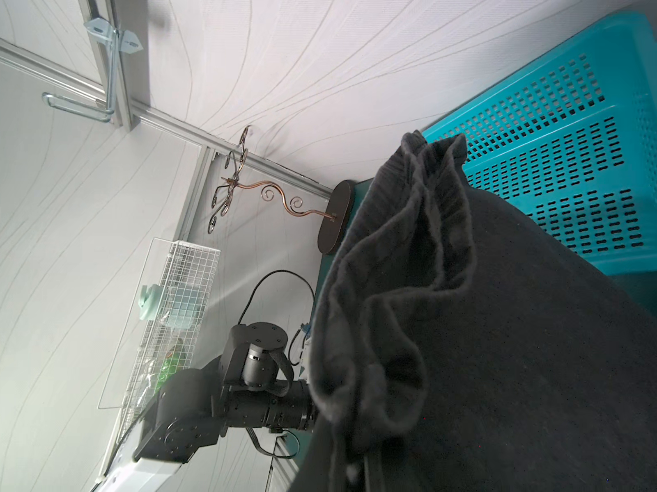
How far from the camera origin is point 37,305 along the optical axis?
61.4 cm

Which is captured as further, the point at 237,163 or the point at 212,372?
the point at 237,163

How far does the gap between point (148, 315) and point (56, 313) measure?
0.743 feet

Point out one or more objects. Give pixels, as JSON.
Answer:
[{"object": "pants", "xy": [396, 277]}]

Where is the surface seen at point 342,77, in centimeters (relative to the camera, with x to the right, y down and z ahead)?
(2.5, -26.7, 46.6)

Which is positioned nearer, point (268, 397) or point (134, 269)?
point (268, 397)

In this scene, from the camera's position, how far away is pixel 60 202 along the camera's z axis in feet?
2.096

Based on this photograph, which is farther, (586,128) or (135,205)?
(135,205)

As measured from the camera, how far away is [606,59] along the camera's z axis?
30.7 centimetres

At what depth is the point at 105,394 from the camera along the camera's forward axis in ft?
2.144

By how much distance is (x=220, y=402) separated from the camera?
347 millimetres

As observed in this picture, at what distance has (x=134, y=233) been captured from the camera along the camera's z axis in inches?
27.56

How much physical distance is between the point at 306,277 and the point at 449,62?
64.8 cm

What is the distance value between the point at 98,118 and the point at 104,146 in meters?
0.115

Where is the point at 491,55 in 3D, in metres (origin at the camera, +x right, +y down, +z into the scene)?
(0.228, -0.246, 0.368)

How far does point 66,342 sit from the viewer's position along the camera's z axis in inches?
24.90

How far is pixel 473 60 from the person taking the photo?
381mm

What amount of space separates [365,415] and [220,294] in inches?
29.81
